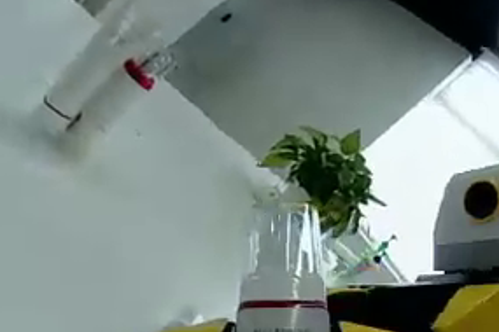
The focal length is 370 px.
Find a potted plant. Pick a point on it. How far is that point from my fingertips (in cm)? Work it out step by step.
Where the fingertips would meet: at (268, 298), depth ~ 12.4 cm
Potted plant: at (323, 165), depth ~ 112.3 cm
Ahead = object depth - fingertip depth = 112.3 - 12.4 = 99.9 cm
Right of the fingertips ~ 14.6 cm
Down from the fingertips ~ -2.1 cm
Distance = sqrt(ahead**2 + right**2 + down**2) = sqrt(99.9**2 + 14.6**2 + (-2.1)**2) = 101.0 cm
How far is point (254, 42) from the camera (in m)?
3.345
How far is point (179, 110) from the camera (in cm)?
111.3
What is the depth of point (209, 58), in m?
3.441
